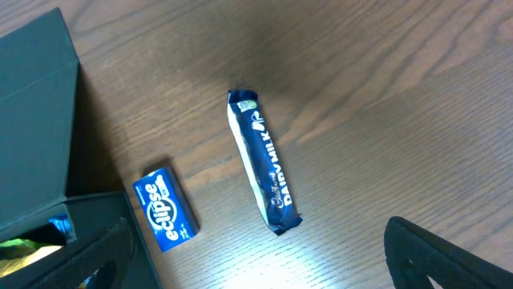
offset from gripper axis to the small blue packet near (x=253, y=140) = left by 0.1 cm, then down by 3.1 cm
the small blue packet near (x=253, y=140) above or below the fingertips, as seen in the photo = above
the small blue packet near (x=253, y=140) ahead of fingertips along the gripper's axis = 15.9 cm
